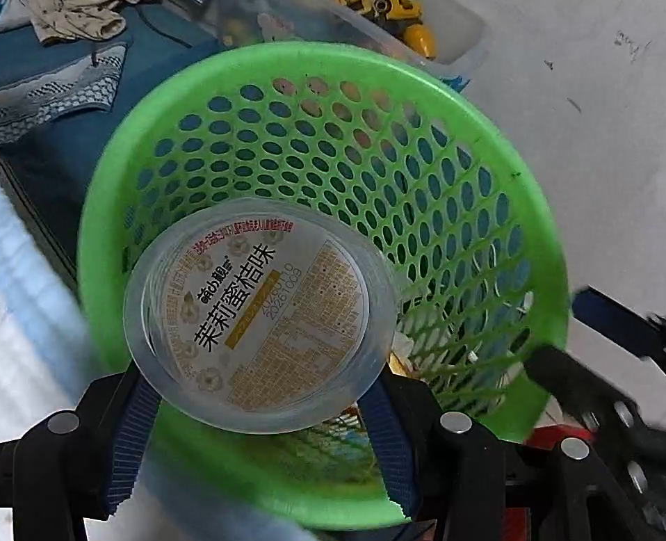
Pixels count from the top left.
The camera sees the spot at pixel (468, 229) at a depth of 12 inches.
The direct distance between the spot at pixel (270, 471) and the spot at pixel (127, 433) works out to 4 inches.
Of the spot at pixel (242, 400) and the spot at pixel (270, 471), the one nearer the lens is the spot at pixel (242, 400).
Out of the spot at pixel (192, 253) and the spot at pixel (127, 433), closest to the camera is the spot at pixel (127, 433).
